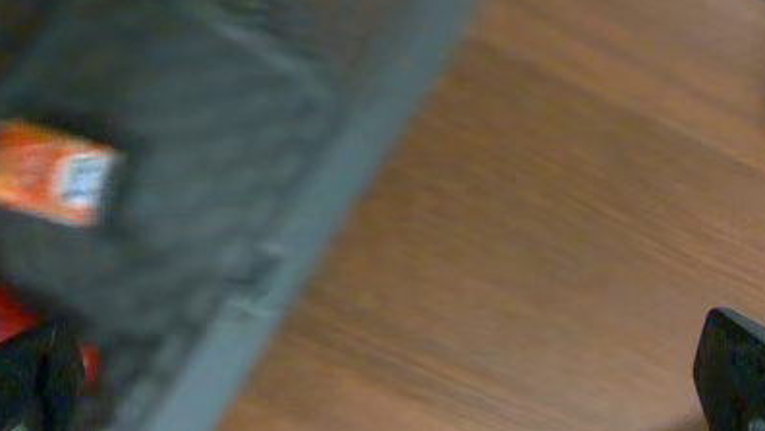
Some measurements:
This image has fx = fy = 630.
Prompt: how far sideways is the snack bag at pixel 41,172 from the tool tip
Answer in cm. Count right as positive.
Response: -23.0

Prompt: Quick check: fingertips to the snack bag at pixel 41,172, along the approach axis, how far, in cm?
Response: 28.1

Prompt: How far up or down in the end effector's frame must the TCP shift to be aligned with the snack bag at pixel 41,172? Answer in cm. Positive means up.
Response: -13.4

